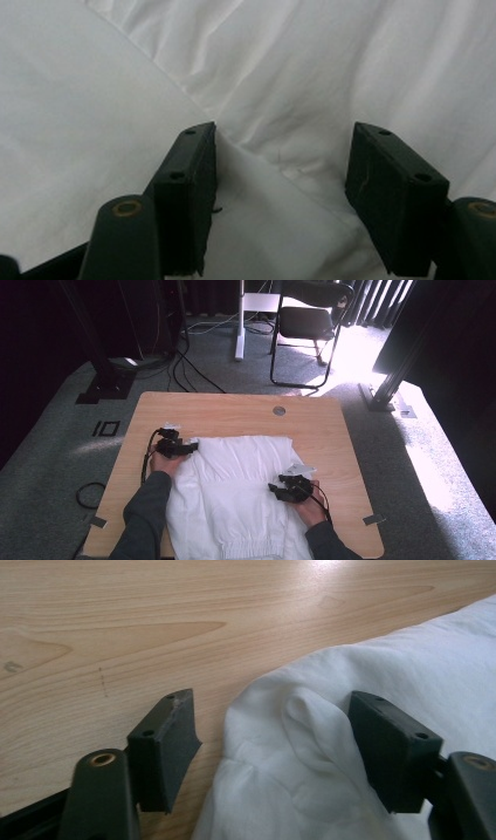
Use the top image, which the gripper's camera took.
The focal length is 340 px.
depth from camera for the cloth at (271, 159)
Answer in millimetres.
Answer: It's 118 mm away.
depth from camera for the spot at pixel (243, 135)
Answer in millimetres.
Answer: It's 121 mm away.
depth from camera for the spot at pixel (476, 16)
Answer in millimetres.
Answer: It's 119 mm away.
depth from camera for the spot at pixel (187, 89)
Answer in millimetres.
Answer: It's 137 mm away.
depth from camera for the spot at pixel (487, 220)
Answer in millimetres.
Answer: It's 64 mm away.
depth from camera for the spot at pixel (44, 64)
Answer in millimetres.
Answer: It's 159 mm away.
